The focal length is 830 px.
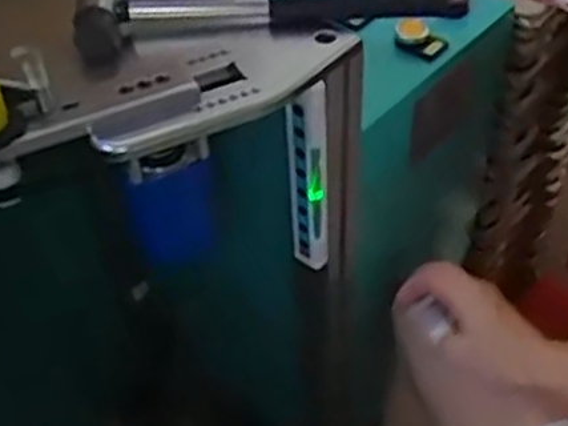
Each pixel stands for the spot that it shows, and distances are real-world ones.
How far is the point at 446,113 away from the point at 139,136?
0.321 metres

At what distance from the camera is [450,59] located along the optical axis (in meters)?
0.727

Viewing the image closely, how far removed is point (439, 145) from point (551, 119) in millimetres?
341

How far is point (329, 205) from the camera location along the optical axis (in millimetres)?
666

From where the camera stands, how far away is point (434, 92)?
2.334 feet

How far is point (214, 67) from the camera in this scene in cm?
58.1

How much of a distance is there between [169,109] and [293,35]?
12.4 centimetres

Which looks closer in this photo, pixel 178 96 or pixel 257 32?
pixel 178 96

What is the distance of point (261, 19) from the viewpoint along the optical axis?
0.615 meters

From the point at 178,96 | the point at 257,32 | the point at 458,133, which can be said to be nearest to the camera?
the point at 178,96

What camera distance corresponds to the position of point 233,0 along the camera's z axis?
0.616 meters

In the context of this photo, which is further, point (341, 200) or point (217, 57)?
point (341, 200)

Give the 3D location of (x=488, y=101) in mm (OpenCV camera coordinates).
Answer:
(206, -111, 830)

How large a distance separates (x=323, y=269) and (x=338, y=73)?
0.626ft

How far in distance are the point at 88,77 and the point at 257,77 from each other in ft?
0.391

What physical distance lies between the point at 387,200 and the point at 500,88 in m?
0.188

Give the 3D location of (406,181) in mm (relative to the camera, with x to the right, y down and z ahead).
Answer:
(113, -28, 757)

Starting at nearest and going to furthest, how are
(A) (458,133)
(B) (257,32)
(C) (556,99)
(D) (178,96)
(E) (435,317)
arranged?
(D) (178,96) < (B) (257,32) < (E) (435,317) < (A) (458,133) < (C) (556,99)

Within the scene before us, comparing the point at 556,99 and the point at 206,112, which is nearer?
the point at 206,112

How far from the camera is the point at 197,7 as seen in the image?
601 mm

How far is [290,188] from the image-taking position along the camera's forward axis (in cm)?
66.4

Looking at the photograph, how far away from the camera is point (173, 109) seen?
0.543 meters

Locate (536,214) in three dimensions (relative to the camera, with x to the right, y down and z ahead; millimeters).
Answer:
(362, 3, 1175)
